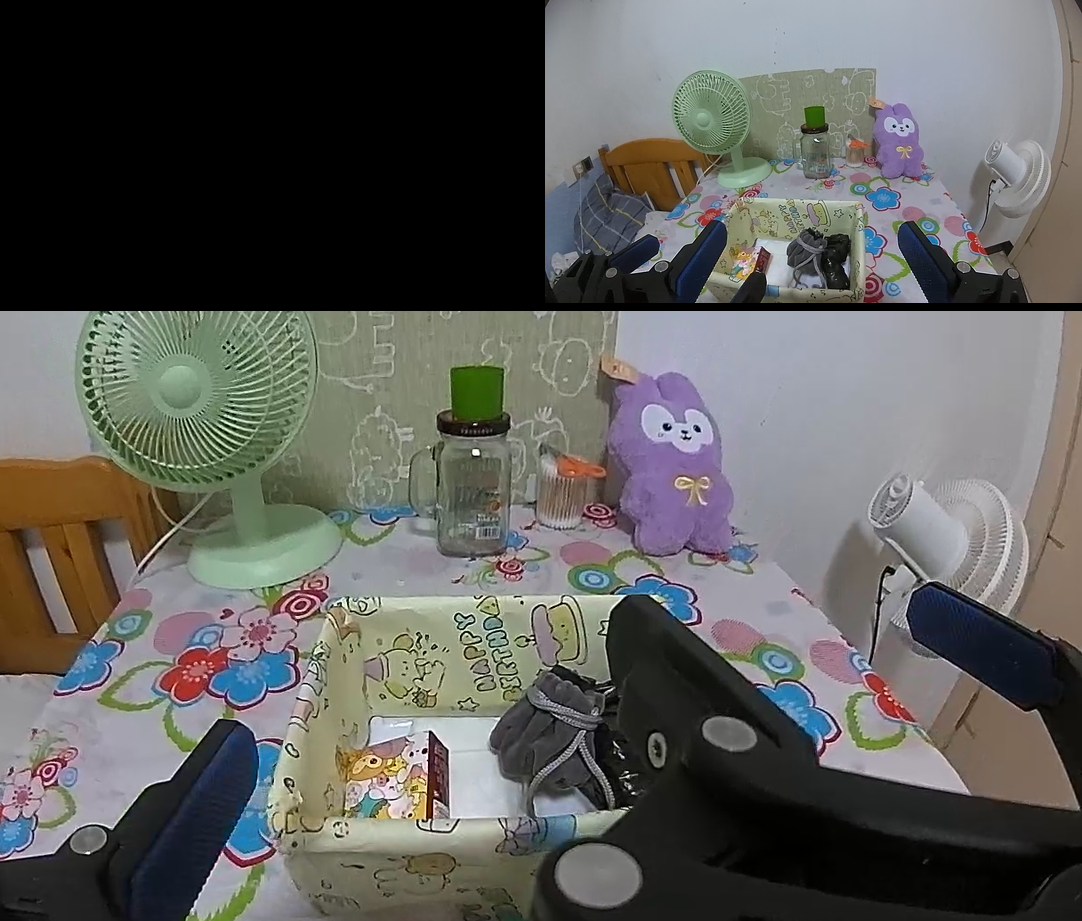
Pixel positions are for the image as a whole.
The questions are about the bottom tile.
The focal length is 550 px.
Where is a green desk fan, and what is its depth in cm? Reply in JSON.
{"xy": [199, 395], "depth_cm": 37.1}
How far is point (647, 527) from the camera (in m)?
0.56
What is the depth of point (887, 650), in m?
0.68
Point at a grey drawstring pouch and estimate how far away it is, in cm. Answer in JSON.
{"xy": [551, 725], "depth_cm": 27.0}
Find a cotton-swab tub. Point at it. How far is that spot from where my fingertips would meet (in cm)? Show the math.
Where the fingertips would meet: at (470, 715), depth: about 13.1 cm
Cotton-swab tub: at (569, 498), depth: about 60.5 cm
Ahead = object depth - fingertip depth = 60.5 - 13.1 = 47.4 cm
Right of the fingertips: about 11.0 cm
Down from the fingertips: about -11.8 cm
Distance = sqrt(ahead^2 + right^2 + down^2) = sqrt(47.4^2 + 11.0^2 + (-11.8)^2) = 50.1 cm
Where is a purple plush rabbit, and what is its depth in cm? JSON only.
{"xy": [675, 466], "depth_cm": 55.3}
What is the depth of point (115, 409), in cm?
37.3
